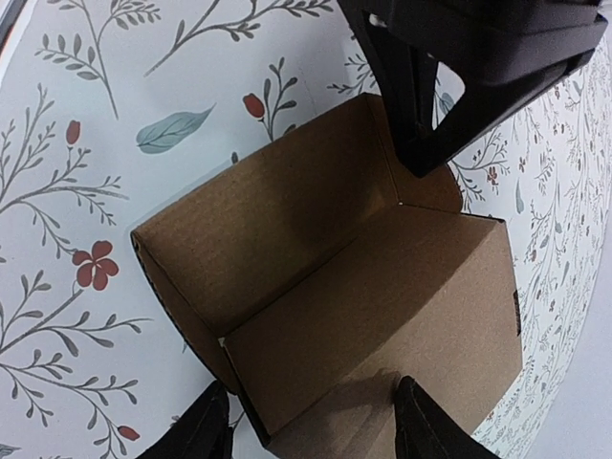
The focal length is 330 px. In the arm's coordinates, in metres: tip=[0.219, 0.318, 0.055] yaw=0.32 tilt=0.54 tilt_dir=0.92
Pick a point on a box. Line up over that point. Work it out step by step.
Box: at (321, 274)
Spot straight below the gripper: (311, 395)
Error right in the image ≈ 0.023 m
Error up in the image ≈ 0.028 m
Image right, in the arm's axes = (cos(yaw), sin(yaw)) = (cos(0.32), sin(0.32)) = (0.949, 0.315)
Image up, in the arm's axes = (-sin(yaw), cos(yaw)) = (-0.315, 0.949)
Move = error right × image right + error up × image up = 0.023 × (0.949, 0.315) + 0.028 × (-0.315, 0.949) = (0.013, 0.034) m
New position = tip + move = (0.219, 0.318) + (0.013, 0.034) = (0.232, 0.352) m
Length of the move = √(0.013² + 0.034²) = 0.036 m
Lined up before the move (within 0.02 m)? 0.036 ≥ 0.02, so no
